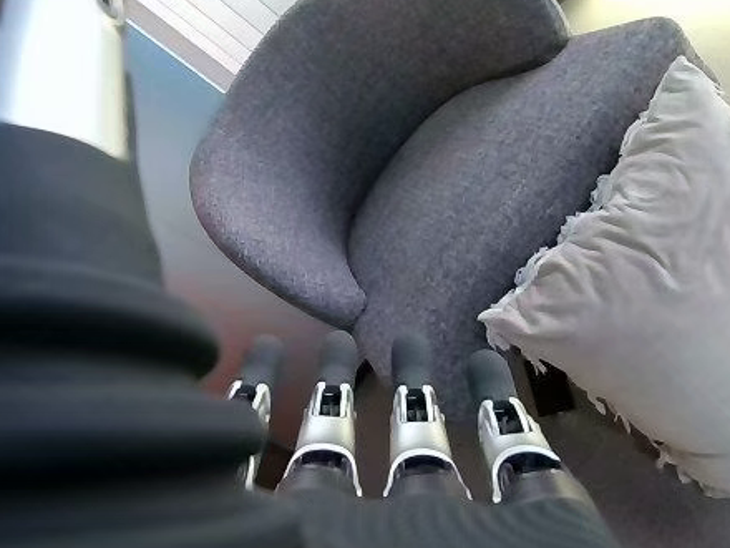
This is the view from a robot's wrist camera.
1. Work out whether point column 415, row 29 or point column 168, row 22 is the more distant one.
Point column 168, row 22 sits farther back.
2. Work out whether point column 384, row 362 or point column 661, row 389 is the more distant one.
Point column 384, row 362 sits farther back.
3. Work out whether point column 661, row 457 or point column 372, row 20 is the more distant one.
Point column 372, row 20 sits farther back.
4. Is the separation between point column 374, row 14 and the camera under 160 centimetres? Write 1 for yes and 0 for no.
1
